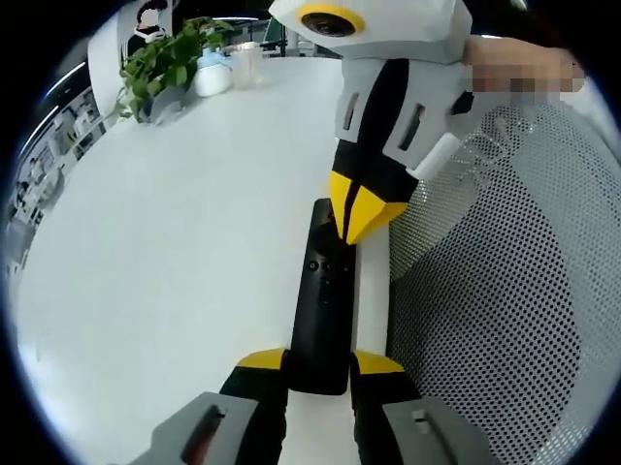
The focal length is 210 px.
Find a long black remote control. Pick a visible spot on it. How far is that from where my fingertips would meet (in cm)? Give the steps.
Where the fingertips would meet: pixel (316, 326), depth ≈ 12.4 cm
Long black remote control: pixel (320, 353), depth ≈ 12.4 cm
Ahead = object depth - fingertip depth = 12.4 - 12.4 = 0.0 cm
Right of the fingertips ≈ 0.3 cm
Down from the fingertips ≈ 2.0 cm
Total distance = √(ahead² + right² + down²) = √(0.0² + 0.3² + 2.0²) = 2.0 cm
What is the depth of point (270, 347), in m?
0.128
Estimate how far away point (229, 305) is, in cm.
14.0
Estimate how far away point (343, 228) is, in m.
0.150
